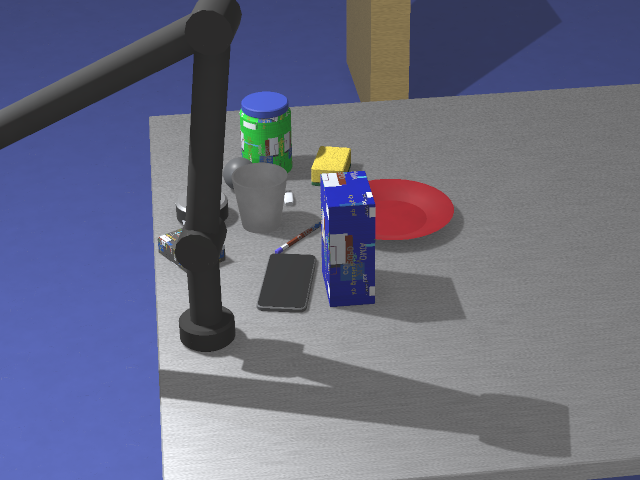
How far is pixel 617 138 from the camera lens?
2501 mm

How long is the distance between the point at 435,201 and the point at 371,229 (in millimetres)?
327

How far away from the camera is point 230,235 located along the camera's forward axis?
2.225m

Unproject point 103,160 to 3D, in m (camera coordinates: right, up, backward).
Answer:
(-0.625, 0.230, -4.000)

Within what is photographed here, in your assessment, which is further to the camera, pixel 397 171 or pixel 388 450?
pixel 397 171

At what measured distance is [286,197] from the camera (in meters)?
2.312

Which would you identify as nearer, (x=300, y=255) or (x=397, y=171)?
(x=300, y=255)

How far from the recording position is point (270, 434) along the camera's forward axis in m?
1.788

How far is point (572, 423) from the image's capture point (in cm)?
179.8

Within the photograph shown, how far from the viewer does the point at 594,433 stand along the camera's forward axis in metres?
1.780

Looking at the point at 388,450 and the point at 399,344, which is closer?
the point at 388,450

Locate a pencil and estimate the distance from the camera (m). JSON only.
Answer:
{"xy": [298, 238], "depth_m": 2.201}

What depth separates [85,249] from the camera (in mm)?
3572

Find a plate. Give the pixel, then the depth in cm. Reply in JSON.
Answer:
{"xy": [408, 209], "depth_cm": 228.1}

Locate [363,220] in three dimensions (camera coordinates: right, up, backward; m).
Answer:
(0.062, 0.028, -1.971)

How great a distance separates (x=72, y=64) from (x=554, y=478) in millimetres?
3197

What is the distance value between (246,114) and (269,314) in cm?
44.7

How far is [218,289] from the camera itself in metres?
1.925

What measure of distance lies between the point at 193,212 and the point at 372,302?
339 millimetres
